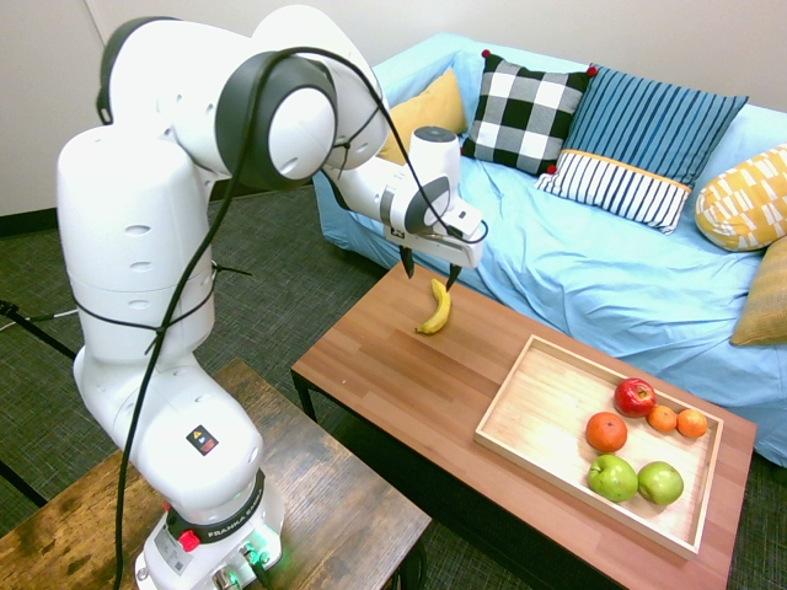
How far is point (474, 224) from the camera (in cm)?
87.6
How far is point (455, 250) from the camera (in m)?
0.930
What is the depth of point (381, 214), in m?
0.782
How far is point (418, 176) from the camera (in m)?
0.760
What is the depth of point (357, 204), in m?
0.801
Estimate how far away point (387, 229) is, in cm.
98.4
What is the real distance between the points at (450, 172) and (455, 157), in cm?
2.4
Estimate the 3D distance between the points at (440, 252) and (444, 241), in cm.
3.1
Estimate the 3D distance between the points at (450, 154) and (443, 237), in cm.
18.9
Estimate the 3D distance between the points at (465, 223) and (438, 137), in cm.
16.4
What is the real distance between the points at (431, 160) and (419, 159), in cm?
1.7
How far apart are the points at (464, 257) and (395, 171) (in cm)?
23.6
